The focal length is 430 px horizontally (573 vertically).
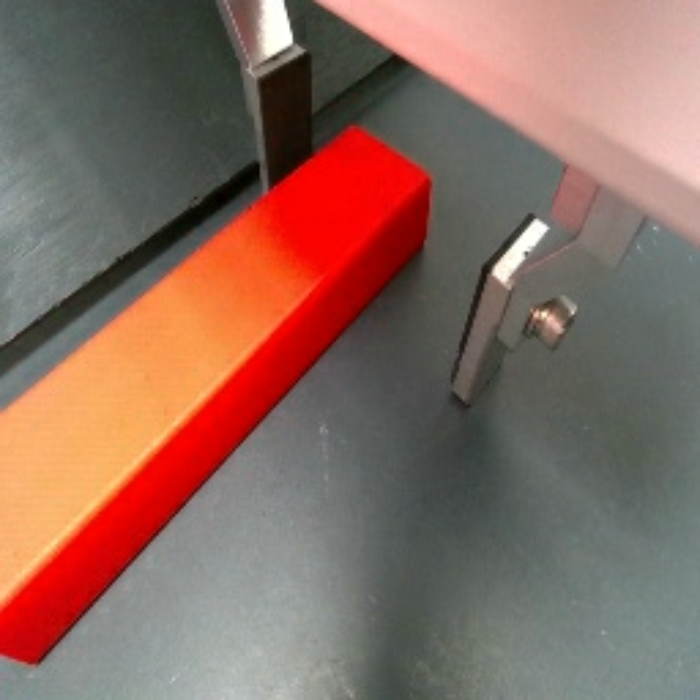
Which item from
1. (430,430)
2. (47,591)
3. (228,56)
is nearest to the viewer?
(47,591)

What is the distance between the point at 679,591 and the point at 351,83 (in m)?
0.187

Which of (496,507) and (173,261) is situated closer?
(496,507)

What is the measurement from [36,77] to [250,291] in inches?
3.75

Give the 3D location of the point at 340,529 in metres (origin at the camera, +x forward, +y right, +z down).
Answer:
(0.113, 0.000, 0.035)

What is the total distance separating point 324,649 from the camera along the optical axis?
100 millimetres

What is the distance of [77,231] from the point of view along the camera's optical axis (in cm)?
14.8

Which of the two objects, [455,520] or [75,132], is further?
[75,132]

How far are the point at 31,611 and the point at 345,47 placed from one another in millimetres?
196

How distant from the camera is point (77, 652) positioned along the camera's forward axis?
0.337ft

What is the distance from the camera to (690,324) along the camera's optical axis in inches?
5.45

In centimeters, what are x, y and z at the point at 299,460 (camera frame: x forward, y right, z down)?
(12.3, -1.2, 2.3)

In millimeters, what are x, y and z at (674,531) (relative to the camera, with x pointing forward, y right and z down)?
(108, 85, 34)

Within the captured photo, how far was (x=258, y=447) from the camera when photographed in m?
0.126

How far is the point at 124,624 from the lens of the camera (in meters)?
0.105

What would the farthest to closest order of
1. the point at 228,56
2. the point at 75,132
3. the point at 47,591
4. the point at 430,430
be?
the point at 228,56 > the point at 75,132 > the point at 430,430 > the point at 47,591

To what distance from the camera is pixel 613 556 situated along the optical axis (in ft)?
0.349

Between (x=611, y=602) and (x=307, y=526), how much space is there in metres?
0.075

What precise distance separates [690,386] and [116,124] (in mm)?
200

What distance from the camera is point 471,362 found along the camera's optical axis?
124 mm

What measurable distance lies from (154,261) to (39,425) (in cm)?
7.1

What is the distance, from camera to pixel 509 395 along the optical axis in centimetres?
13.0

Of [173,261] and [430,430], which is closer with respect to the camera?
[430,430]
